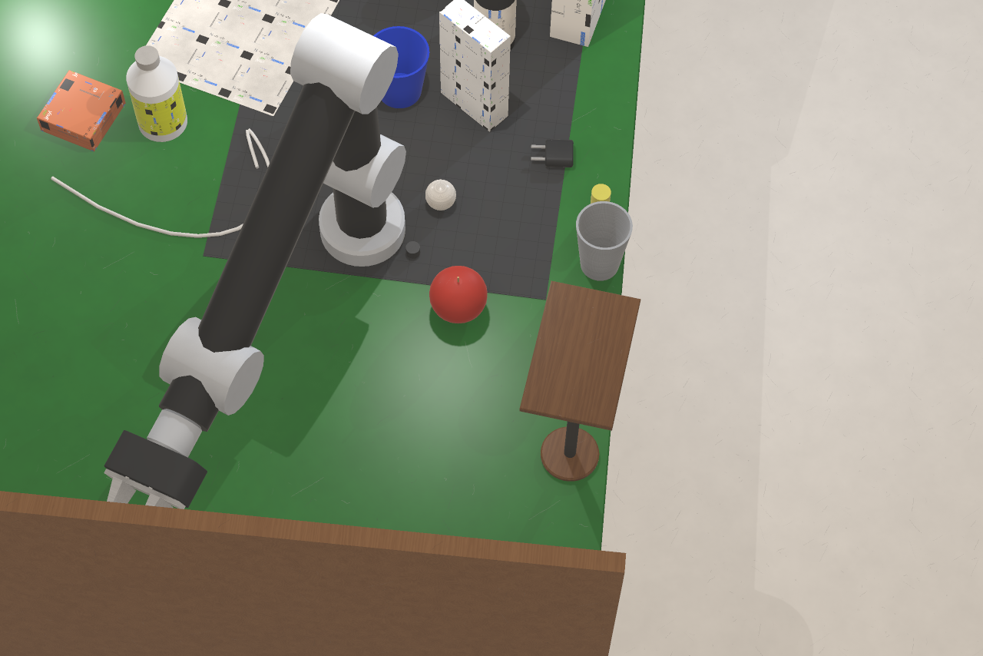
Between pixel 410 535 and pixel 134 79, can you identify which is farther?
pixel 134 79

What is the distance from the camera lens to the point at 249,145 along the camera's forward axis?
2552 mm

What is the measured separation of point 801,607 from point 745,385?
393mm

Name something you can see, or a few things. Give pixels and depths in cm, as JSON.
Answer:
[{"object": "box", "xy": [474, 63], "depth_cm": 246.7}]

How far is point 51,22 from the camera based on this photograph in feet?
8.692

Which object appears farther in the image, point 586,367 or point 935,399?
point 935,399

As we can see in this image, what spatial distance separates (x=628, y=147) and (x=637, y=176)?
0.845 meters

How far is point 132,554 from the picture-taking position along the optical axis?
75.18 inches

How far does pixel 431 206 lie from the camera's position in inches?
98.18

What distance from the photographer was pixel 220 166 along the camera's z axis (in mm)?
2542

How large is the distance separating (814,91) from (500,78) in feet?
3.818

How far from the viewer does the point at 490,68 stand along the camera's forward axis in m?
2.446

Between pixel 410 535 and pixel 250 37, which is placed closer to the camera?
pixel 410 535

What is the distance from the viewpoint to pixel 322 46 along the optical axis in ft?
6.990

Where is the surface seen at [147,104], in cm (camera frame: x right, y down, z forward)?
(-44.3, -28.7, 248.5)

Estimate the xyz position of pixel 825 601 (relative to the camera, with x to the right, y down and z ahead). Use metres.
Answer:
(0.524, 0.430, 3.034)

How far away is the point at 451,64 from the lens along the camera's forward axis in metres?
2.519

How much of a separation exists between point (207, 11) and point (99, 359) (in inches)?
21.60
